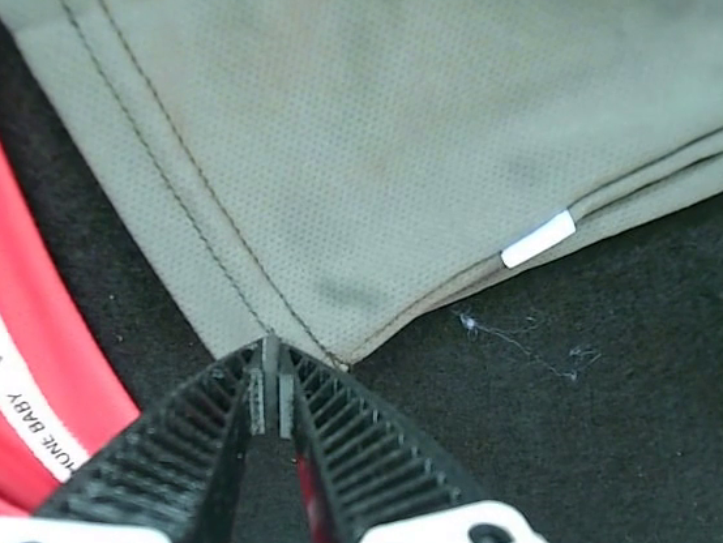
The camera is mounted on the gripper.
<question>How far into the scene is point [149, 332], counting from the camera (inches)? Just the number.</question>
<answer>5.6</answer>
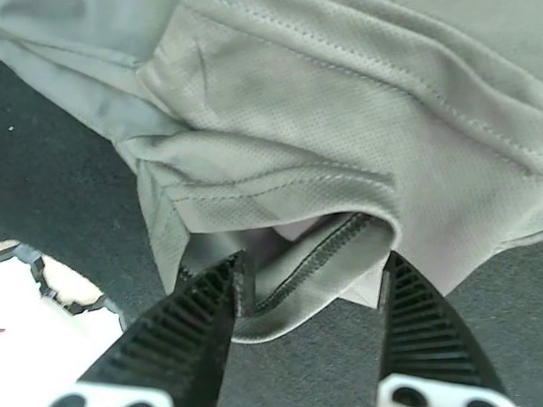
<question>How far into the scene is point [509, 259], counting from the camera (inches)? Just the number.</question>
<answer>6.6</answer>
